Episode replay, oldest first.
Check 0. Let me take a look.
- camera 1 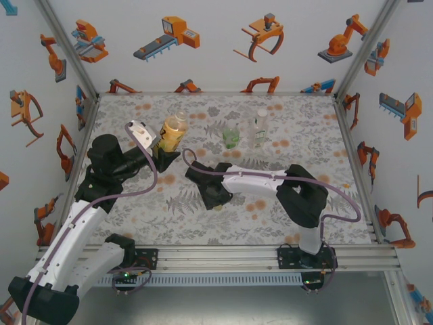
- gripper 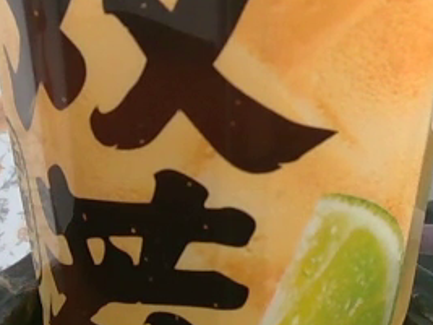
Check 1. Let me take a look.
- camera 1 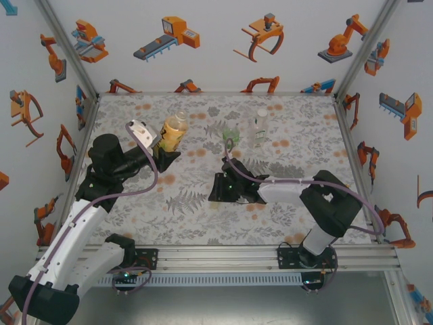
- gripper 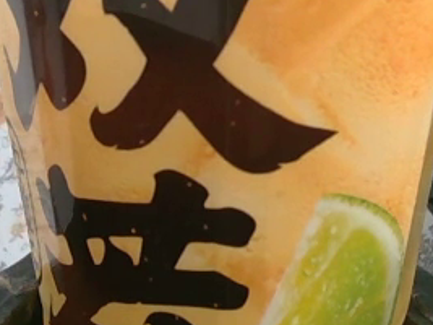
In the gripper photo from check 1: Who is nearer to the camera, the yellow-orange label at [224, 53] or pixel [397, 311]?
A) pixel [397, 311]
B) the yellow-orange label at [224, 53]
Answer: B)
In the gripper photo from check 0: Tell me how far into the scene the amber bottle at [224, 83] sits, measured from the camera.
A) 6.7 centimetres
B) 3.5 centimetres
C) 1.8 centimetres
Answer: A)
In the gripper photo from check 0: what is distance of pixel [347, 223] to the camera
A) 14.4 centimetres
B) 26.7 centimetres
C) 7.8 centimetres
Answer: C)
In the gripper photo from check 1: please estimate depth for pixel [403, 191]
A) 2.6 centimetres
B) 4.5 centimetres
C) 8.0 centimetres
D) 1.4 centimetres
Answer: C)
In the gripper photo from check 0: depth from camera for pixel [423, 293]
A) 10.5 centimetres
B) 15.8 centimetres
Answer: A)
